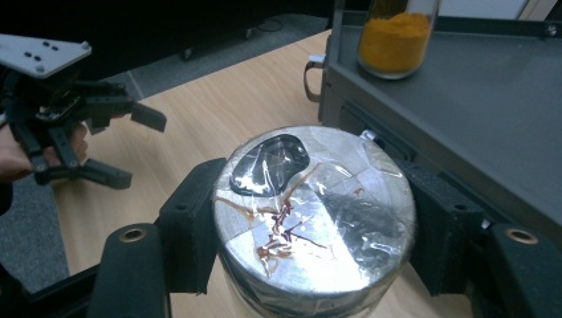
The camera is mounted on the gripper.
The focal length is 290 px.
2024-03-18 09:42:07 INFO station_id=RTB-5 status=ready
- Q: distance between the point at [252, 199] and the point at [412, 126] in inches?
- The distance separating the point at [252, 199] and the point at [412, 126] is roughly 7.4 inches.
- What is the depth value of the point at [412, 126] in inches?
- In camera coordinates, the point at [412, 126] has a depth of 8.8 inches.
- What's the depth of the point at [393, 115] in this frame in inches?
- The picture puts the point at [393, 115] at a depth of 9.2 inches.
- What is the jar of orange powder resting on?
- A dark grey surface
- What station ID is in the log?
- The station ID in the log is RTB-5.
- In the actual world, the point at [541, 52] is how far from the point at [406, 247] in inches?
- The point at [541, 52] and the point at [406, 247] are 16.0 inches apart.
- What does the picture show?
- A gripper's black jaws are around a round, silver-topped container above a wooden surface, with a jar of orange powder on a grey surface and another gripper held by a hand nearby.
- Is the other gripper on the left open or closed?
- The gripper on the left is open.
